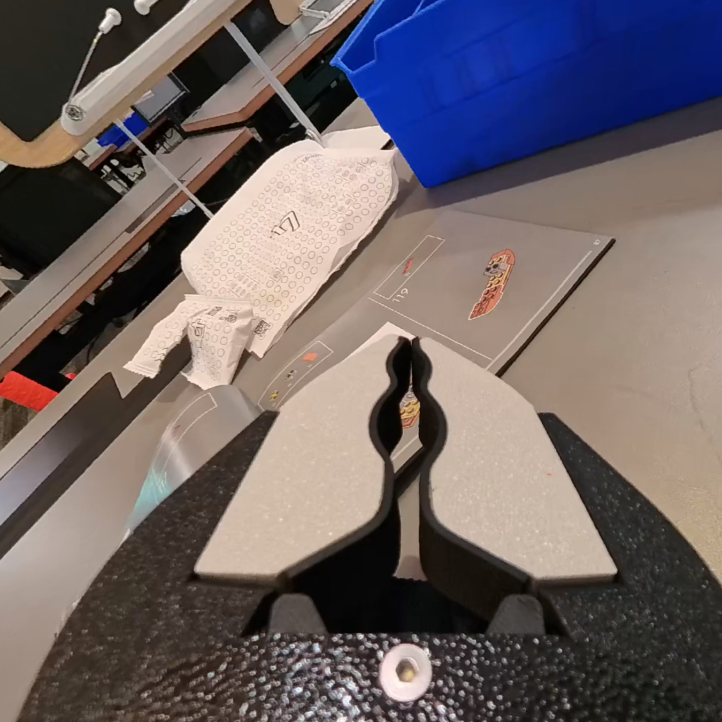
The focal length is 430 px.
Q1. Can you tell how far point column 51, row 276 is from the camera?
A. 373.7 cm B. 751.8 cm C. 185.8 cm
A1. C.

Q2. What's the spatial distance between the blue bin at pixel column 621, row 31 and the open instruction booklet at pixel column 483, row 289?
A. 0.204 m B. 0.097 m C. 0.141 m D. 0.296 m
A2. C.

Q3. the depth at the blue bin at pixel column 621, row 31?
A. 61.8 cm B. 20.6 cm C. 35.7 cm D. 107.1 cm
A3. B.

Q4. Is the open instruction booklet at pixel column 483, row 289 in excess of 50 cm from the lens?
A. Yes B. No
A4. B.

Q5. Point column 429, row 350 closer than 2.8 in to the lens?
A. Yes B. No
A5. B.

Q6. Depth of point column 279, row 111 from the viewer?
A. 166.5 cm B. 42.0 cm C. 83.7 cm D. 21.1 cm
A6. A.

